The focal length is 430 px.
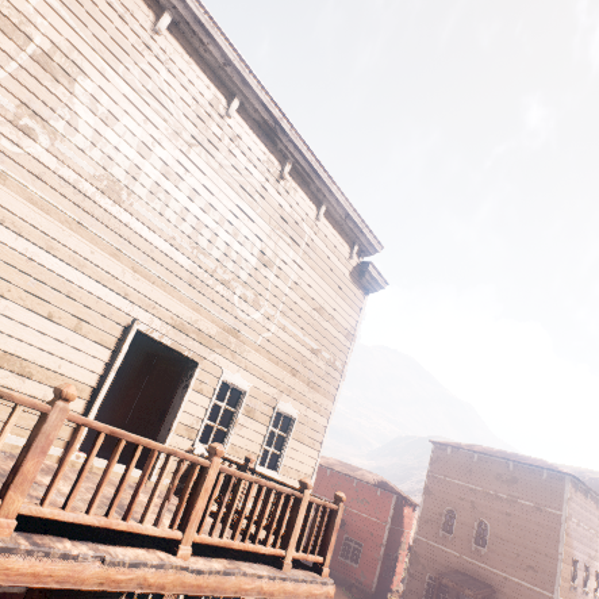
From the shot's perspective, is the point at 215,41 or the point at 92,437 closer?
the point at 215,41

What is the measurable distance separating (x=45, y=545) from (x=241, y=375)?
20.3 feet

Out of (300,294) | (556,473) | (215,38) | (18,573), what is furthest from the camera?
(556,473)

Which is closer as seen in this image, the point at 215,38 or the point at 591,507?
the point at 215,38

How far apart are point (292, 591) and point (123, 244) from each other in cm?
556

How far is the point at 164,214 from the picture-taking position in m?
7.56

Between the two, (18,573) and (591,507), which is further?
(591,507)

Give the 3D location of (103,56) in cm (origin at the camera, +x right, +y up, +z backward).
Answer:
(-317, 393, -647)

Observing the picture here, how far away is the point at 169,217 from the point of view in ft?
25.1

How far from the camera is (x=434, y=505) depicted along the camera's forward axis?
3020 centimetres

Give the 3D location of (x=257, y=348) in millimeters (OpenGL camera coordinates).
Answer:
(-994, -1060, -9724)

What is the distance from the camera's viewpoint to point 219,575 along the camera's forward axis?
457 centimetres

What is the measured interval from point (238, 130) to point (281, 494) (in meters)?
6.97

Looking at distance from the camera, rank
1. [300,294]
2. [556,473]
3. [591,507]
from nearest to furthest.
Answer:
[300,294], [556,473], [591,507]

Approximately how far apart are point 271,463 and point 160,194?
8.33 meters

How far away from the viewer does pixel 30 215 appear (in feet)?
18.9

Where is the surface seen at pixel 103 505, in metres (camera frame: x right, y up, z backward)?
(-2.35, -2.43, -5.04)

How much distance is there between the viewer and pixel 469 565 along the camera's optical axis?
27364 mm

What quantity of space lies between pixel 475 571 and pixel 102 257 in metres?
29.2

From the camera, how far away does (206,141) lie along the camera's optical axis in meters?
8.25

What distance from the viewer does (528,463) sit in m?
27.8

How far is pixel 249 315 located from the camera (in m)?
9.44

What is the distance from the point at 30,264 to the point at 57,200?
3.38ft
